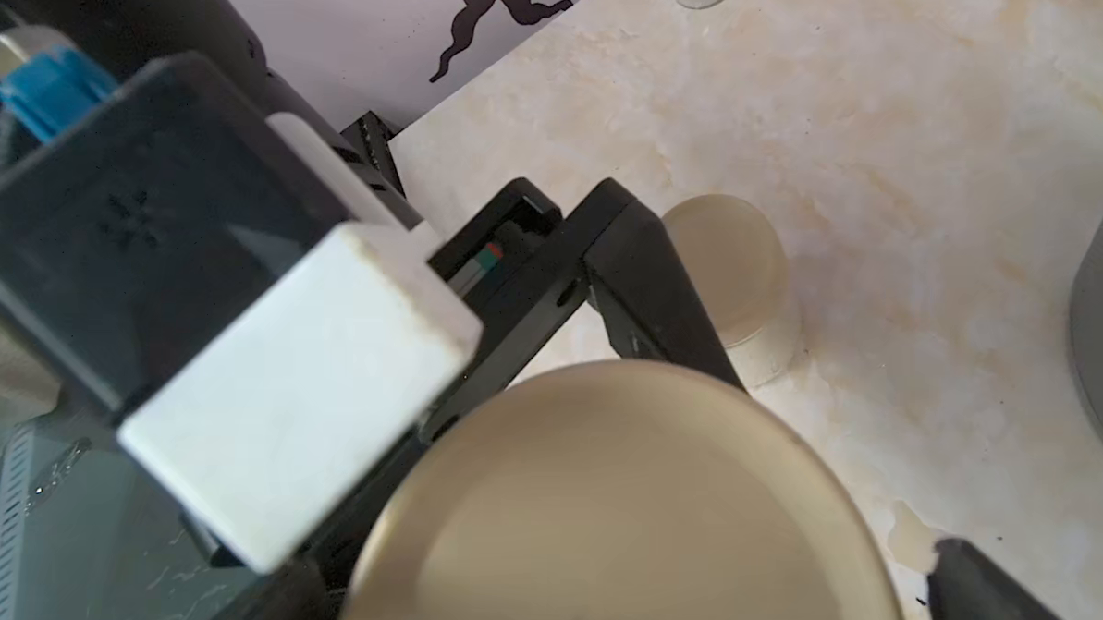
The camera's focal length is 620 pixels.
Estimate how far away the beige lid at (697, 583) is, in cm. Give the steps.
Real span ≈ 7.7 cm
Opposite edges: (352, 583), (889, 583)
Span in pixels = 889 − 352 = 537 px
Depth = focal length × real span ÷ span in pixels = 620 × 7.7 ÷ 537 = 8.9 cm
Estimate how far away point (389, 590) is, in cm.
8.9
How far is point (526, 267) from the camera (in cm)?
14.6
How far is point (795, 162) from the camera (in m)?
0.493
